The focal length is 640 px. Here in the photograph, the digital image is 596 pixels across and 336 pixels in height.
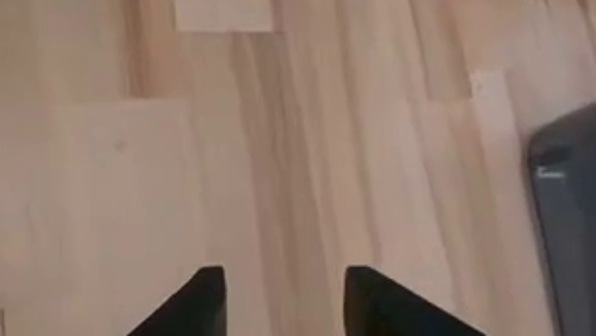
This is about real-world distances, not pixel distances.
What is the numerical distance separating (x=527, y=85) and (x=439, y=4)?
0.06 metres

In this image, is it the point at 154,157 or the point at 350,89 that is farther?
the point at 350,89

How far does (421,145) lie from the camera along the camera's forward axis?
0.28 m

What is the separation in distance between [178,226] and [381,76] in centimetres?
11.3

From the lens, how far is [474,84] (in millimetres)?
305

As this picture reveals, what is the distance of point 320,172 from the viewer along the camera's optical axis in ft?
0.84

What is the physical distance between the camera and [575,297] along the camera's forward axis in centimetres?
28.8

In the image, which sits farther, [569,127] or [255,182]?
[569,127]

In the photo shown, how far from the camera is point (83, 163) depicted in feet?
0.70

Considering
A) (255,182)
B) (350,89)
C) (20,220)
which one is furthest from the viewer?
(350,89)

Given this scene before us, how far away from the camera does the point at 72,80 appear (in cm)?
21.7

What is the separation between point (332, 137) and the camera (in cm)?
26.3

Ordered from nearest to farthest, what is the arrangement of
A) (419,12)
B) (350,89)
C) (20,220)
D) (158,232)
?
(20,220)
(158,232)
(350,89)
(419,12)

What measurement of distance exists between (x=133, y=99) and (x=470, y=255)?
6.17 inches

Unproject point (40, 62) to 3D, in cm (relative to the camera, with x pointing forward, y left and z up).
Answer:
(21.3, 8.8, 3.6)

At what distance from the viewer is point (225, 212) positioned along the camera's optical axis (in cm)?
23.4

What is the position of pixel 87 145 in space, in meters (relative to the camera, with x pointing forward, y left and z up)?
(0.215, 0.072, 0.008)

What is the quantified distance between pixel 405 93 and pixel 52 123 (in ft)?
0.49

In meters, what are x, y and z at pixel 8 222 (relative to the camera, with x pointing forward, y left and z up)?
(0.197, 0.093, -0.017)

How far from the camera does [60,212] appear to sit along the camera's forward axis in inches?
8.09

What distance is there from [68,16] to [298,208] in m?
0.11

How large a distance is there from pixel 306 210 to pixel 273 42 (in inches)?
2.70

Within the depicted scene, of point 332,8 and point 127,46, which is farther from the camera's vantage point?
point 332,8
